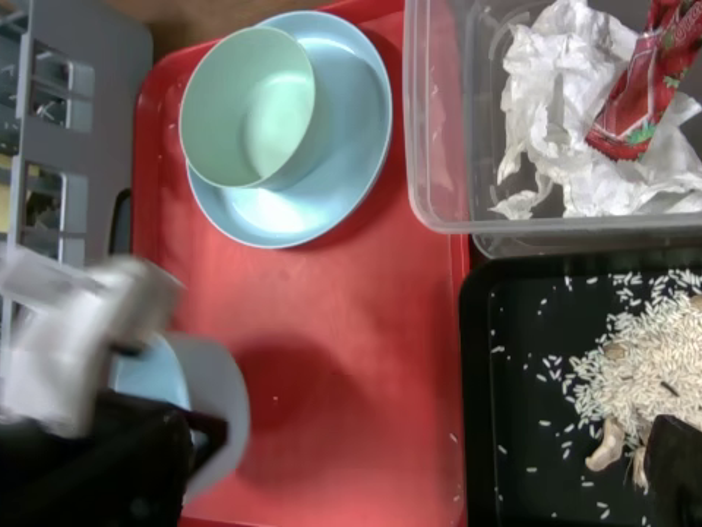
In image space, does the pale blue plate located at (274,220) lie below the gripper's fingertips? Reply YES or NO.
NO.
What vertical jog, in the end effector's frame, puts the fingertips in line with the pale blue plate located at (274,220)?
Down by 5.3 centimetres.
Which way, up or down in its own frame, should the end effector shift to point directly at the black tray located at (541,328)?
Down.
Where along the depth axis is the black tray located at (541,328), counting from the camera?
29.9 centimetres.
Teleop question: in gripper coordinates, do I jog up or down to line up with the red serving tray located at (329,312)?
Down.
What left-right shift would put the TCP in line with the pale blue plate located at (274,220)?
Left by 11.5 centimetres.
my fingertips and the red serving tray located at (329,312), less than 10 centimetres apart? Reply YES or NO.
NO.
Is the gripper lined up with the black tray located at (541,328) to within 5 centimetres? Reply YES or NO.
NO.
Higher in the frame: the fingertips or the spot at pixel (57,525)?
The fingertips.
